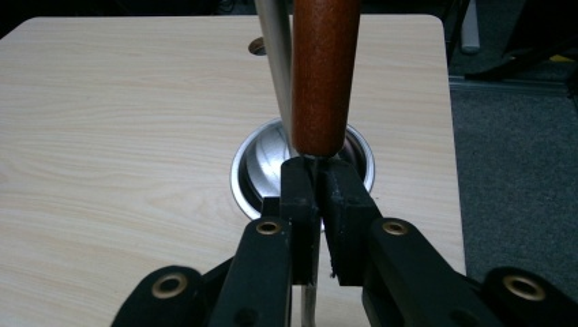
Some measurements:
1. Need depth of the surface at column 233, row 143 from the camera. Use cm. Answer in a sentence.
The surface at column 233, row 143 sits 34.1 centimeters from the camera.
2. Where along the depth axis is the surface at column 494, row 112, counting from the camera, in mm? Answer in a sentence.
The surface at column 494, row 112 appears at a camera distance of 1017 millimeters.
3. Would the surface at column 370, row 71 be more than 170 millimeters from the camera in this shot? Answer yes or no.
yes
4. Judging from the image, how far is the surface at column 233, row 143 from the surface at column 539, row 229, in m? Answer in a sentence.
The direct distance between the surface at column 233, row 143 and the surface at column 539, row 229 works out to 0.888 meters.
